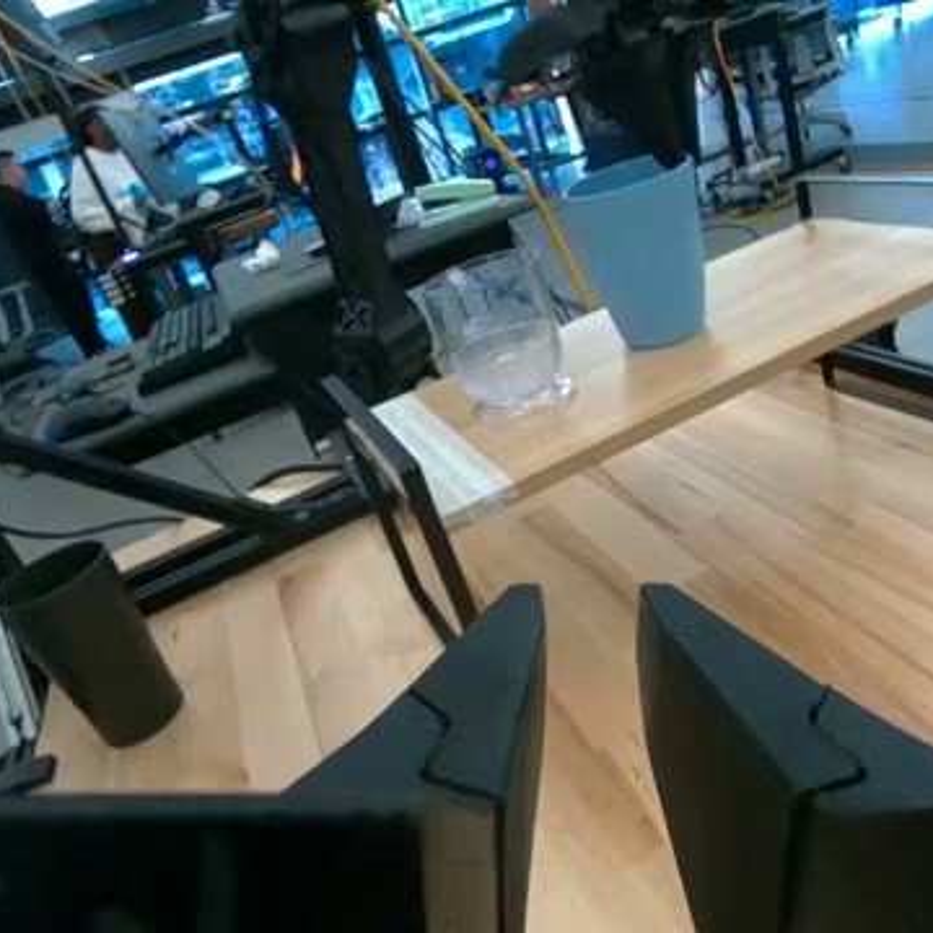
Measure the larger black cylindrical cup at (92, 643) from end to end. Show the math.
Actual size ≈ 14.3 cm
Endpoints: (37, 561), (152, 733)
Size in pixels = sqrt((152 - 37)^2 + (733 - 561)^2) = 207 px
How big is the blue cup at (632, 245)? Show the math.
Actual size ≈ 11.2 cm
Endpoints: (622, 165), (645, 347)
Size in pixels = sqrt((645 - 622)^2 + (347 - 165)^2) = 183 px
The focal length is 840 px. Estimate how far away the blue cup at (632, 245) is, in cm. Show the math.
Distance = focal length * actual size / size in pixels = 840 * 11.2 / 183 = 51.4 cm
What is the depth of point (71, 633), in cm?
53.4
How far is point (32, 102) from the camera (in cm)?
378.5
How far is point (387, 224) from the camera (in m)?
1.20
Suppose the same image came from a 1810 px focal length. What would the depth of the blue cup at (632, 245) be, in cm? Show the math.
Distance = focal length * actual size / size in pixels = 1810 * 11.2 / 183 = 110.8 cm
